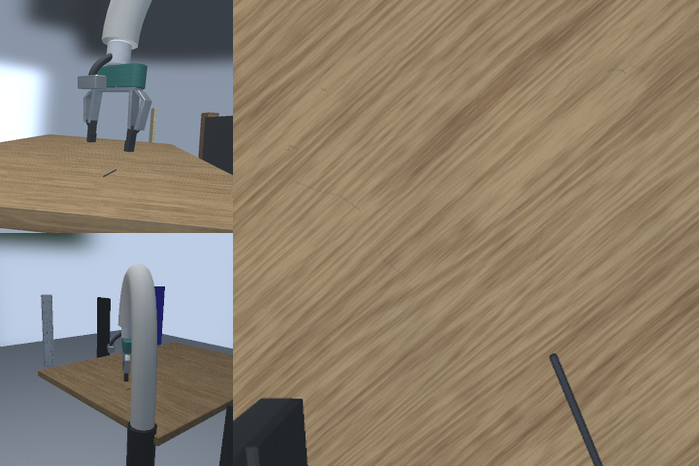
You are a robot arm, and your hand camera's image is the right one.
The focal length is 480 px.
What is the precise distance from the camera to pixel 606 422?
0.175m

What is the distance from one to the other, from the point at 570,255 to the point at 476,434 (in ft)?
0.246

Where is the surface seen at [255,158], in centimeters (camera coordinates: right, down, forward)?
(-7.1, -2.5, 17.2)

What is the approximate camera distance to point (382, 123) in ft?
0.550

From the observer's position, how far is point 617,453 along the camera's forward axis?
17.6 cm

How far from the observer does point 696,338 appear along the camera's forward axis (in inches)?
6.65

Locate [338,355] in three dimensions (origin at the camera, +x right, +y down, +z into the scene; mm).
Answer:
(-45, 44, 179)

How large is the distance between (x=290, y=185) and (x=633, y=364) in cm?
13.7

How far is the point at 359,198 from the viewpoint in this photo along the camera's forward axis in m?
0.171

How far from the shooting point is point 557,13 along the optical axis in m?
0.159

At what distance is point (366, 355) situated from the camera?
7.00 inches

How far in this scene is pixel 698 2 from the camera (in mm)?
155

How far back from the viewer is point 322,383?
0.180 meters

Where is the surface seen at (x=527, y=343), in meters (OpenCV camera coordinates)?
(0.022, 0.040, 0.173)

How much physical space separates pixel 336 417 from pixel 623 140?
0.143m

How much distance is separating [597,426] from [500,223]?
0.277 ft
